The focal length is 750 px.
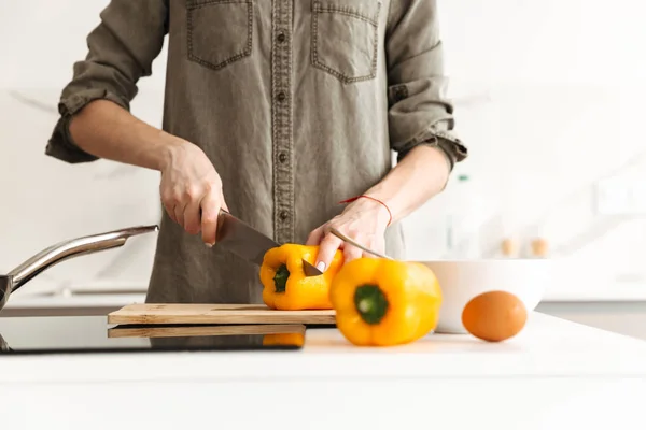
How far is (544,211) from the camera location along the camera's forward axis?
2.67m

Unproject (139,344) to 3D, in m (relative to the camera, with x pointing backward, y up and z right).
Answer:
(-0.66, -0.11, -0.16)

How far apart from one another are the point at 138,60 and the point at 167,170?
0.41 metres

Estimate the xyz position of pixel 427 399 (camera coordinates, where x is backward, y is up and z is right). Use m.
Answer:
(-0.58, -0.14, 0.08)

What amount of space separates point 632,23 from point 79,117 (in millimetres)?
2190

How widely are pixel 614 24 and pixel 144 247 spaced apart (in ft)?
6.10

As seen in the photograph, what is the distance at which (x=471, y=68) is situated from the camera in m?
2.71

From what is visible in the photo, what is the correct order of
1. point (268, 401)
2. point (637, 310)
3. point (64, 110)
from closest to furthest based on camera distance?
point (268, 401), point (64, 110), point (637, 310)

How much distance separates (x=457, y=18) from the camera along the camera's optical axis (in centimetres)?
271

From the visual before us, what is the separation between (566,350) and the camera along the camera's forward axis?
637mm

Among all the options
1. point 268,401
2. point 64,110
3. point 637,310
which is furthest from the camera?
point 637,310

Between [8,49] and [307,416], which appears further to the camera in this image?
[8,49]

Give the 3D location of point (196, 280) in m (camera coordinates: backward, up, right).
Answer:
(-1.29, -0.11, -0.22)

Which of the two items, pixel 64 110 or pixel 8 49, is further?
pixel 8 49

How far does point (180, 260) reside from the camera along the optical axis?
1.30 metres

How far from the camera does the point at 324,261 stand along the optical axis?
3.05 feet

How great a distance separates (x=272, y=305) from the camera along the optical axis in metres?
0.94

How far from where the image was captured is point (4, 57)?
264 centimetres

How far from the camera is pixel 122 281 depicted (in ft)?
8.38

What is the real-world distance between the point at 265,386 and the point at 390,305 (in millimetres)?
138

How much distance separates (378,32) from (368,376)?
2.96 feet

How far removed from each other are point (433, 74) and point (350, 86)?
16 centimetres

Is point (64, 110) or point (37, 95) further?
point (37, 95)
